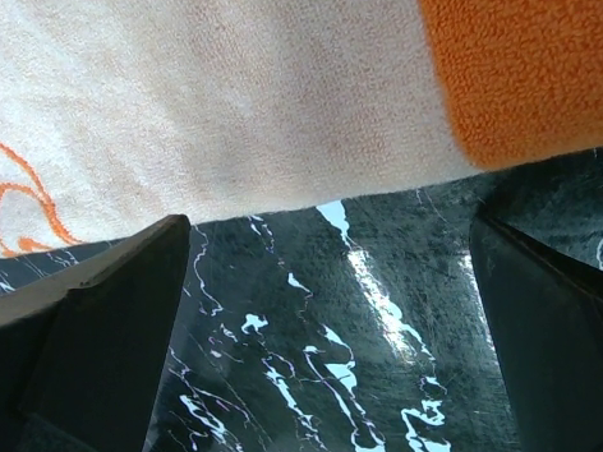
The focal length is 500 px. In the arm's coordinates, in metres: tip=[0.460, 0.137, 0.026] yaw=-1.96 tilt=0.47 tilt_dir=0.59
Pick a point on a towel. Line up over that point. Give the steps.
Towel: pixel (215, 33)
Spot straight below the gripper: (340, 205)
Error right in the image ≈ -0.036 m
Error up in the image ≈ 0.052 m
Image right, in the arm's axes = (cos(yaw), sin(yaw)) = (cos(-1.96), sin(-1.96)) = (-0.379, -0.925)
Image up, in the arm's axes = (-sin(yaw), cos(yaw)) = (0.925, -0.379)
Move = error right · image right + error up · image up = -0.036 · (-0.379, -0.925) + 0.052 · (0.925, -0.379) = (0.062, 0.014) m
New position = tip + move = (0.460, 0.137) + (0.062, 0.014) = (0.522, 0.151) m
Length of the move = √(0.062² + 0.014²) = 0.064 m
Lined up to begin with (within 0.02 m)? 0.064 ≥ 0.02, so no
